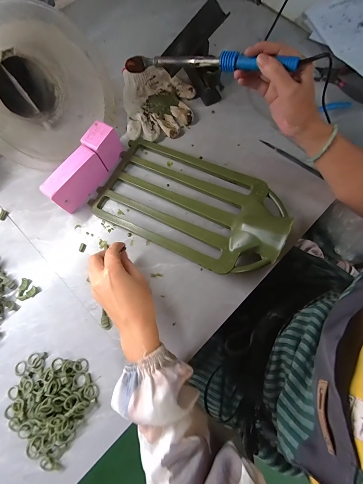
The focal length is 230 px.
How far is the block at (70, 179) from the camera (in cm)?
41.4
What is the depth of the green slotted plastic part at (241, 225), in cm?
39.6
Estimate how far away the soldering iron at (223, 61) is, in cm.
36.3
